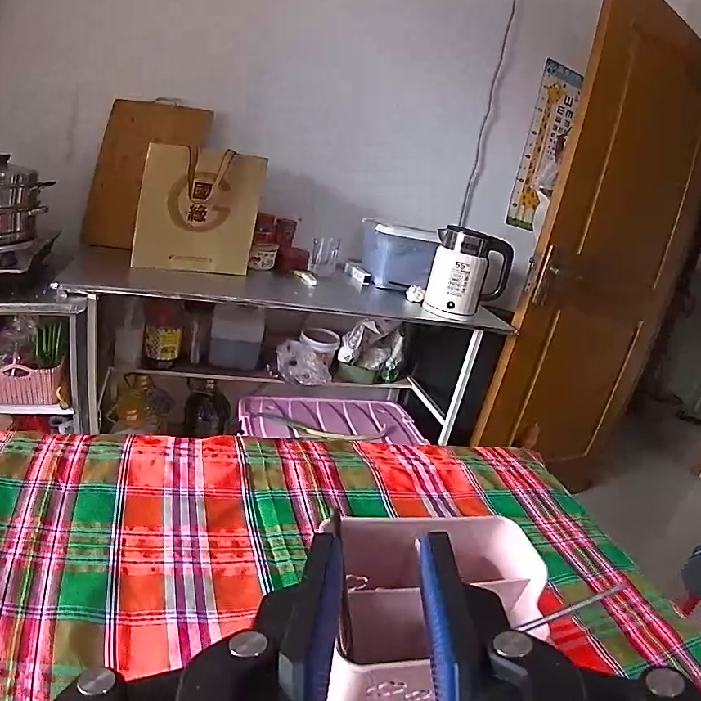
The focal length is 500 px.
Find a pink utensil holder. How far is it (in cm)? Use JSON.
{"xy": [379, 692], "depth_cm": 27.7}
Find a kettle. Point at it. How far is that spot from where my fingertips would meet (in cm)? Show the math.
Where the fingertips would meet: pixel (384, 549), depth ~ 13.1 cm
Kettle: pixel (461, 264), depth ~ 125.1 cm
Ahead = object depth - fingertip depth = 125.1 - 13.1 = 112.0 cm
Right of the fingertips ~ 19.8 cm
Down from the fingertips ~ -43.2 cm
Total distance = sqrt(ahead**2 + right**2 + down**2) = sqrt(112.0**2 + 19.8**2 + (-43.2)**2) = 121.7 cm
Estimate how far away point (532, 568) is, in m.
0.33
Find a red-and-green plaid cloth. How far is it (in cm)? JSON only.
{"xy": [74, 552], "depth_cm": 38.0}
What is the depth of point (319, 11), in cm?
114.2
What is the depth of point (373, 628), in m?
0.30
